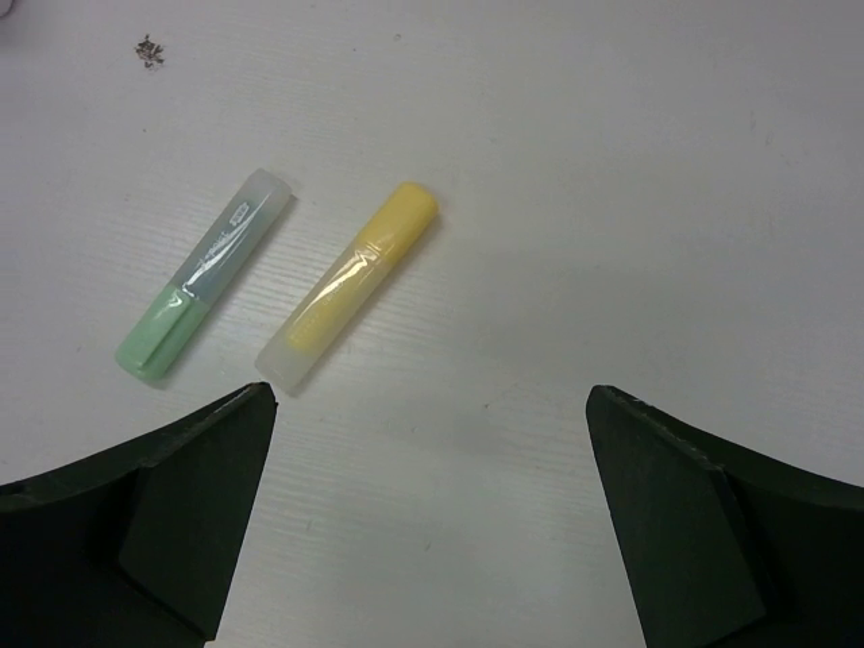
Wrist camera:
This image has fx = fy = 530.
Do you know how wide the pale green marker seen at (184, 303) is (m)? 0.022 metres
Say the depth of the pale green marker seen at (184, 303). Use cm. 24.8 centimetres
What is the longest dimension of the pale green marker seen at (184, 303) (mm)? 115 millimetres
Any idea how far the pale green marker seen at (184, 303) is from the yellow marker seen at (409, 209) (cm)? 11.5 centimetres
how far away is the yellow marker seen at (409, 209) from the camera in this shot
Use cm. 25.7 centimetres
